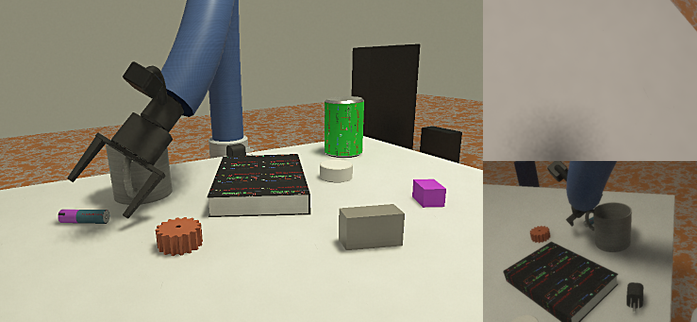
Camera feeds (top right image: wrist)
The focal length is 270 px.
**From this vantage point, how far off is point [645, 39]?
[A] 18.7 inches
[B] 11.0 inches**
B

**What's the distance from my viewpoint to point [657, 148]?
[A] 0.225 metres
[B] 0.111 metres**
A

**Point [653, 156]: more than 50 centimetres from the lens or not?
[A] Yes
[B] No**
B

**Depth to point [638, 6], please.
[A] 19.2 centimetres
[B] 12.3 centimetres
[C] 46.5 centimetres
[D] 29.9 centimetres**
D

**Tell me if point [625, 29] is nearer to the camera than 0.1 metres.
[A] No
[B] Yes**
A

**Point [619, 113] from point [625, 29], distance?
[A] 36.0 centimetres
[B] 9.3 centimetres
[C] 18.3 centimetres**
B

